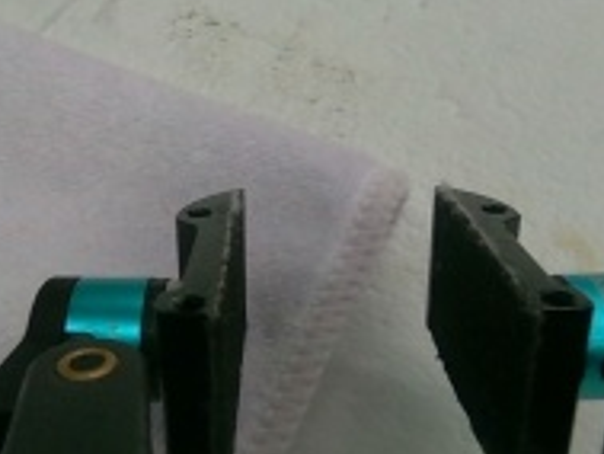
Prompt: What's the depth of point (592,417) in this frame? Reply in plain English.
Response: 10 centimeters, roughly.

Prompt: Distance of point (490,91) from the lens? Reply in plain English.
Response: The depth is 15 centimeters.

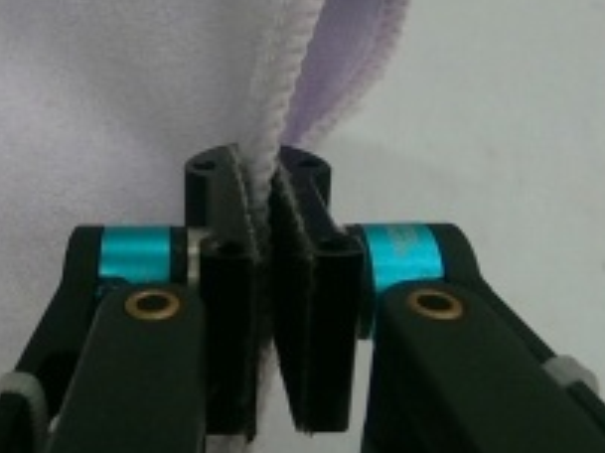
Prompt: What's the depth of point (16,269) in this frame? Reply in plain English.
Response: 15 centimeters, roughly.

Prompt: Distance of point (397,254) from the lens? Reply in plain English.
Response: The depth is 8 centimeters.

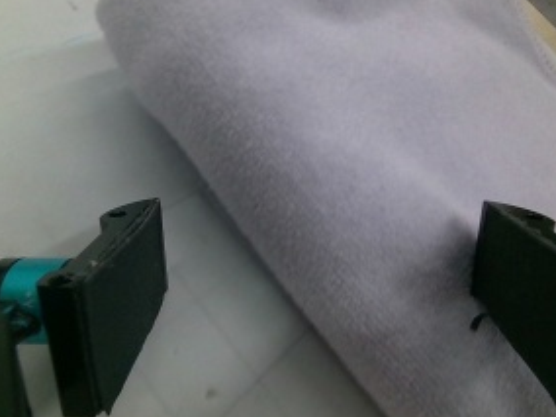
Prompt: What's the depth of point (521,69) in this frame? Reply in plain English.
Response: 18 centimeters, roughly.

Prompt: Distance of point (73,386) from the lens? Reply in plain English.
Response: The depth is 6 centimeters.

